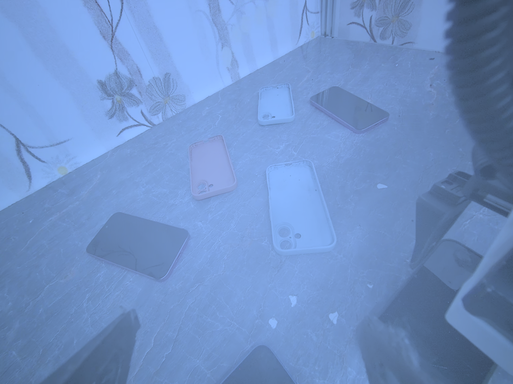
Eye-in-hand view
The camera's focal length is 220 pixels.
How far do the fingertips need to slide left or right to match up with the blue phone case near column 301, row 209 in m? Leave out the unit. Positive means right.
+0.077
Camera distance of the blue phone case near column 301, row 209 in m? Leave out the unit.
0.307
